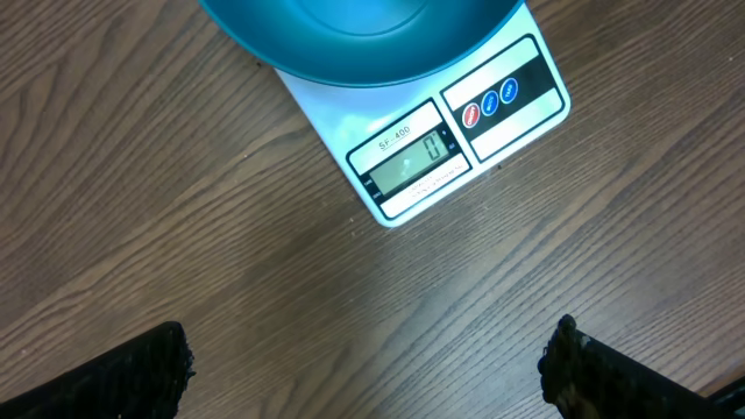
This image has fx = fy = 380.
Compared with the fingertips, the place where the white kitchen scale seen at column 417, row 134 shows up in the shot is higher.
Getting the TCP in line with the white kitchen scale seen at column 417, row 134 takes 2.9 cm right and 0.8 cm up.
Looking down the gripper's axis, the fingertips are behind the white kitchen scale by 17.4 cm.
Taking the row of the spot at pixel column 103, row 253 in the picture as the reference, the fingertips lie below it.
